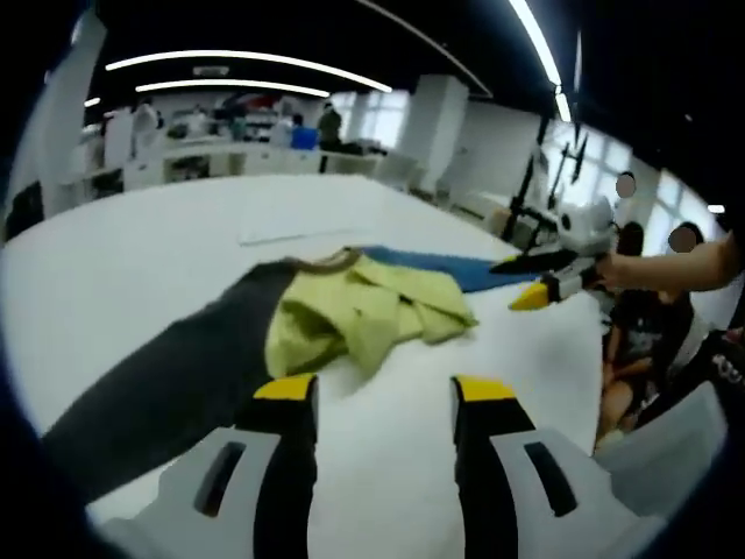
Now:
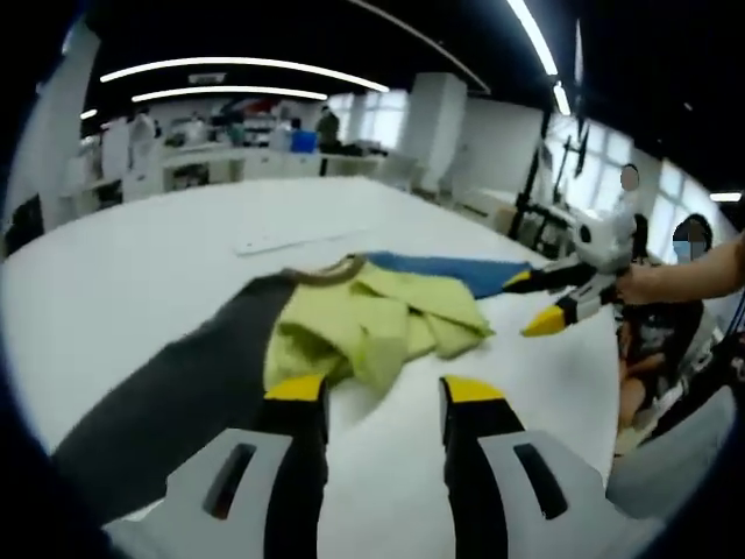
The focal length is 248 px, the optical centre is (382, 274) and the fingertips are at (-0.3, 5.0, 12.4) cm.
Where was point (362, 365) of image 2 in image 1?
[355, 344]
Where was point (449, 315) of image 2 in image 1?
[437, 304]
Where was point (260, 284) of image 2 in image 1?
[262, 271]
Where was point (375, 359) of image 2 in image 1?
[368, 340]
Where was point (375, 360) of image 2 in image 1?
[368, 341]
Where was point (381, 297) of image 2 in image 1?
[375, 286]
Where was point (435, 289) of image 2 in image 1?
[426, 281]
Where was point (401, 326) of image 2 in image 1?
[392, 312]
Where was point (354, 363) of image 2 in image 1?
[348, 343]
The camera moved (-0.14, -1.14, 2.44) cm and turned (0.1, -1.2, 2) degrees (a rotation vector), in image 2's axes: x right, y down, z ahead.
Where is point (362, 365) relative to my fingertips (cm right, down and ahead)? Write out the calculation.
Match in image 1: (355, 344)
Lens distortion: too large to triangulate
Estimated depth ≈ 18.8 cm
Right of the camera ≈ -1.6 cm
Down from the camera ≈ 7.2 cm
Offset = (right, down, depth) − fingertips = (-1.6, 7.2, 18.8) − (-0.3, 5.0, 12.4) = (-1.3, 2.2, 6.4) cm
If I closed now, would that point be between the fingertips? no
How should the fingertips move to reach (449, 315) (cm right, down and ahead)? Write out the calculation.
Match in image 1: (437, 304)
Lens distortion: too large to triangulate
Estimated depth ≈ 29.4 cm
Right of the camera ≈ 8.2 cm
Down from the camera ≈ 5.0 cm
Offset = (right, down, depth) − fingertips = (8.2, 5.0, 29.4) − (-0.3, 5.0, 12.4) = (8.5, 0.0, 17.0) cm
If I closed now, would that point be between the fingertips? no
